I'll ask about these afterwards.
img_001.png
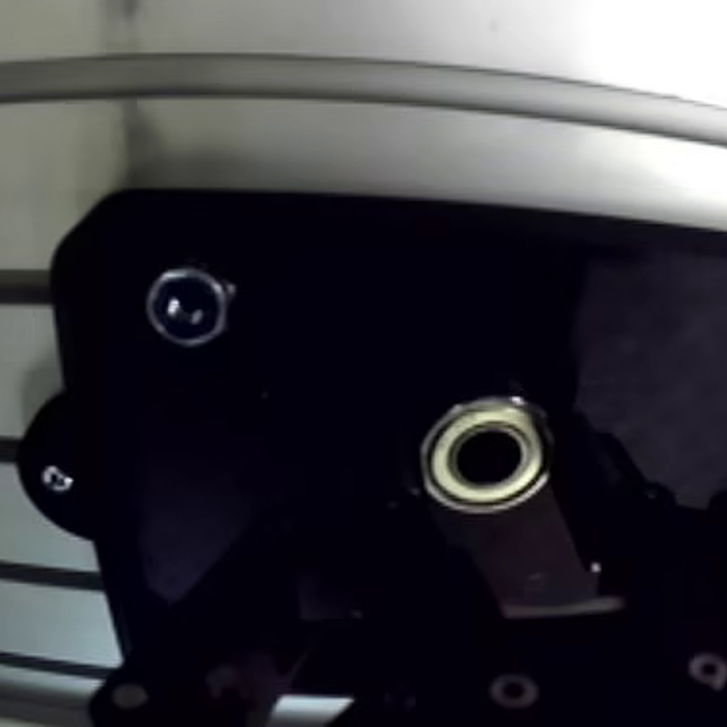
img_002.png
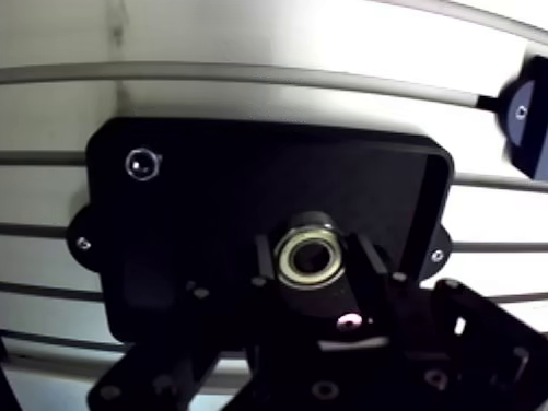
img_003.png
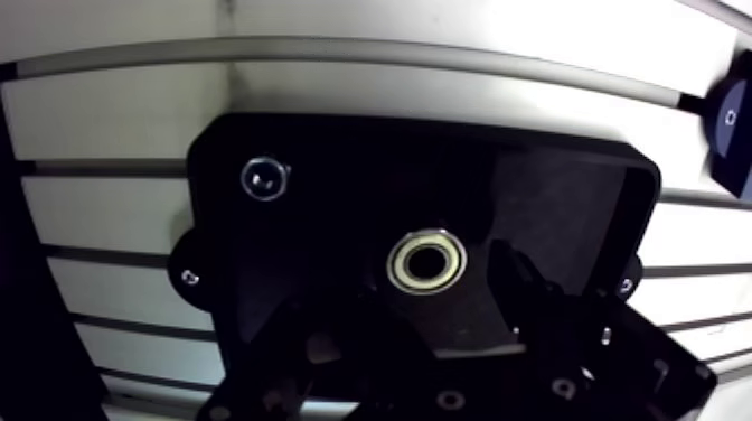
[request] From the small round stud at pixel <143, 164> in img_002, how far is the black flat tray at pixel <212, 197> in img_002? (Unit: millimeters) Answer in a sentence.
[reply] That's roughly 41 mm.
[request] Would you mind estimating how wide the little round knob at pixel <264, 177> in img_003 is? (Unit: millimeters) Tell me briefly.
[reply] Something like 18 mm.
